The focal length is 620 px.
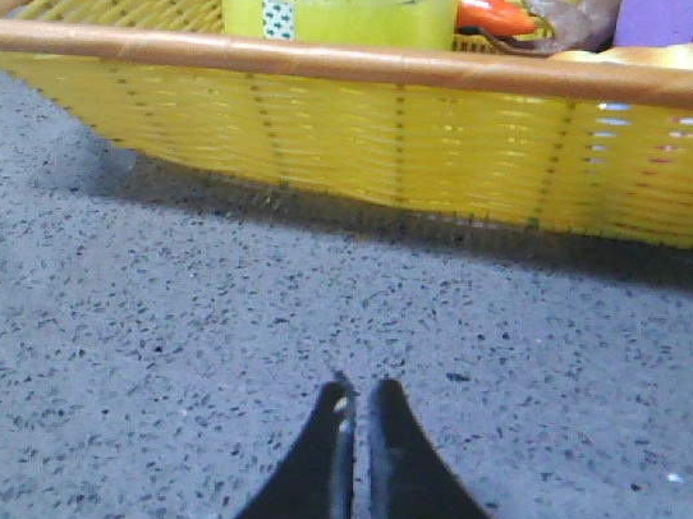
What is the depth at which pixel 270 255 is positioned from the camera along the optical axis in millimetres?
219

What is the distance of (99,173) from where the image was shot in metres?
0.260

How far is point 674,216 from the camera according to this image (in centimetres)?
19.4

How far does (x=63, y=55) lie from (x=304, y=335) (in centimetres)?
11.0

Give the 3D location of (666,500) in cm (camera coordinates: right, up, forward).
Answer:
(7.5, -5.6, 14.7)

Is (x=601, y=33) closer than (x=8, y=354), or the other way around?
(x=8, y=354)

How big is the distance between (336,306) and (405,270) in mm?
29

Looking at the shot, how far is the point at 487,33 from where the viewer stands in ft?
1.100

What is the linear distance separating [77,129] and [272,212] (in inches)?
4.53

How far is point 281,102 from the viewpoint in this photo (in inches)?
7.44

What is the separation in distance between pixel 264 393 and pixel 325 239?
71mm

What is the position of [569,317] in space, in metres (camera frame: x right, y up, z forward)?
(0.069, -0.018, 0.194)

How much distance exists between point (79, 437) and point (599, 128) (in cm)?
15.7

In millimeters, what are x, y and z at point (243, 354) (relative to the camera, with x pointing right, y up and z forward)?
(-30, -28, 182)

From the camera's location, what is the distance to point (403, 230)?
229 millimetres

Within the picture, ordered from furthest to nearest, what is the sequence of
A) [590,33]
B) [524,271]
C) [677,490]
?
[590,33] → [524,271] → [677,490]

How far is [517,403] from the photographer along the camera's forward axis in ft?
0.554

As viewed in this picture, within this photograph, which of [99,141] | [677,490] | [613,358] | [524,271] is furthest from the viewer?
[99,141]

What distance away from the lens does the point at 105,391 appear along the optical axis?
173mm

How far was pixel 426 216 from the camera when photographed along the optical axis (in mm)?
235

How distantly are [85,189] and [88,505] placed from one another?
141mm

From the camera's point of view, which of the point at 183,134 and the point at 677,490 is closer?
the point at 677,490

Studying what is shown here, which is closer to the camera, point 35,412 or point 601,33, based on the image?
point 35,412
